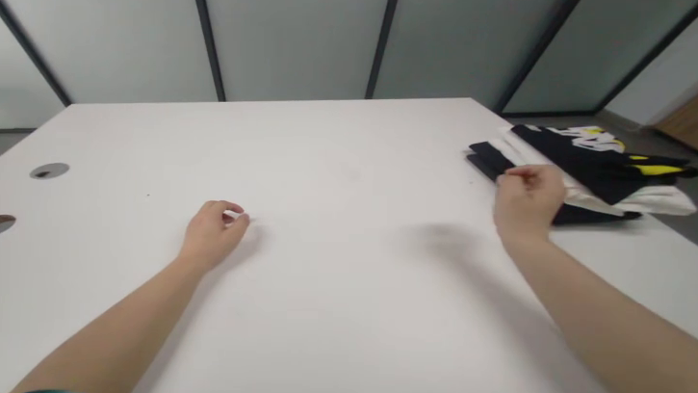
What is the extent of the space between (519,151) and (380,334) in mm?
490

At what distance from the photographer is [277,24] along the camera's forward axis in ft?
5.149

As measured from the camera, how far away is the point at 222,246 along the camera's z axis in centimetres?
36.6

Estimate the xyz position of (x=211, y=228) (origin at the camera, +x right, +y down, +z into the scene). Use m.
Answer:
(-0.180, 0.056, 0.363)

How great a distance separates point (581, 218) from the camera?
0.571 m

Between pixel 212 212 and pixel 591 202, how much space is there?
1.778 feet

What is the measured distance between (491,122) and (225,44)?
1.607m

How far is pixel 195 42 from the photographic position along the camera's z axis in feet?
5.104

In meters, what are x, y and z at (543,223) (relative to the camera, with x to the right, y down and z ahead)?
(0.212, 0.039, 0.391)

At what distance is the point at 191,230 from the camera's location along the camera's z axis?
0.368 meters

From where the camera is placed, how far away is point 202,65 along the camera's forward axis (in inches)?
65.30

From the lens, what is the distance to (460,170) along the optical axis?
2.130 ft

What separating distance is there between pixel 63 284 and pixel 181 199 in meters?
0.227

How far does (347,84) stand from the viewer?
197.7 centimetres

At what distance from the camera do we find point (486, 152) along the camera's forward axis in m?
0.689

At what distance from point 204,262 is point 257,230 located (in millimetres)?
116

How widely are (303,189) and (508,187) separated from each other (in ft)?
0.955

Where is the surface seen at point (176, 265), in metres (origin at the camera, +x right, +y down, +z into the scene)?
(-0.202, 0.108, 0.321)
